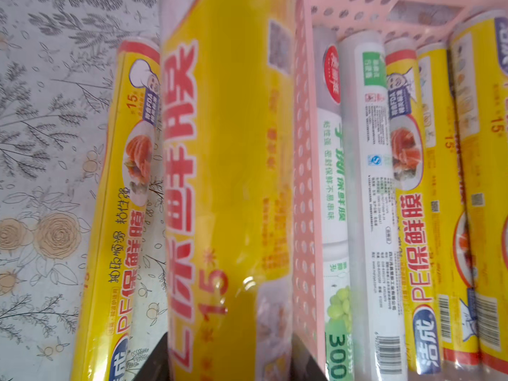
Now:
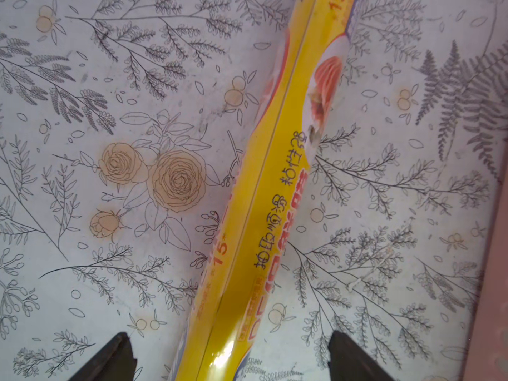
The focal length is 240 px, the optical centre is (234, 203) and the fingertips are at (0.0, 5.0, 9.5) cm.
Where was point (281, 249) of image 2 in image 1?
[130, 265]
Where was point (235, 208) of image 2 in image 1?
[91, 247]
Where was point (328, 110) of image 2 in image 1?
[146, 167]
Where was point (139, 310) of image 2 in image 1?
[44, 341]
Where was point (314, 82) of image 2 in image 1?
[127, 155]
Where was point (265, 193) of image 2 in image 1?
[107, 232]
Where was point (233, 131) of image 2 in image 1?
[95, 189]
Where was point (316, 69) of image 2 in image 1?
[126, 147]
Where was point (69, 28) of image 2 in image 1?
out of view
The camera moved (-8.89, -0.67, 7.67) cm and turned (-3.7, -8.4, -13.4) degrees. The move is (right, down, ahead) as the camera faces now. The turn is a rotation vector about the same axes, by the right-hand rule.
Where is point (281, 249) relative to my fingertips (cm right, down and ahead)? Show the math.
Match in image 1: (130, 265)
Lens distortion: small
With the camera's turn undone = (130, 265) rotated by (3.7, 8.4, 13.4) degrees = (161, 226)
Shift in x = 161 − 281 = -120 px
Pixels from centre = 161 − 234 = -73 px
Depth = (focal length × move right − pixels from centre × move ahead) ÷ shift = (240 × (-8.89) − (-73) × 7.67) ÷ (-120) = (-2133.6 − (-559.91)) ÷ (-120) = -1573.69 ÷ (-120) = 13.1 cm
Right of the camera = (x − centre x) × depth ÷ focal length = (281 − 234) × 13.1 ÷ 240 = 2.6 cm
Down from the camera = (y − centre y) × depth ÷ focal length = (249 − 203) × 13.1 ÷ 240 = 2.5 cm
Offset = (right, down, depth) − fingertips = (2.6, 2.5, 13.1) − (0.0, 5.0, 9.5) = (2.6, -2.5, 3.6) cm
Is that point where the fingertips would close? no
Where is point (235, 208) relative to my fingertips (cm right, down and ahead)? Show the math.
Match in image 1: (91, 247)
Lens distortion: small
With the camera's turn undone = (91, 247) rotated by (3.7, 8.4, 13.4) degrees = (132, 201)
Shift in x = 132 − 235 = -103 px
Pixels from centre = 132 − 234 = -102 px
Depth = (focal length × move right − pixels from centre × move ahead) ÷ shift = (240 × (-8.89) − (-102) × 7.67) ÷ (-103) = (-2133.6 − (-782.34)) ÷ (-103) = -1351.26 ÷ (-103) = 13.1 cm
Right of the camera = (x − centre x) × depth ÷ focal length = (235 − 234) × 13.1 ÷ 240 = 0.1 cm
Down from the camera = (y − centre y) × depth ÷ focal length = (208 − 203) × 13.1 ÷ 240 = 0.3 cm
Offset = (right, down, depth) − fingertips = (0.1, 0.3, 13.1) − (0.0, 5.0, 9.5) = (0.1, -4.7, 3.6) cm
Is that point where the fingertips would close? no
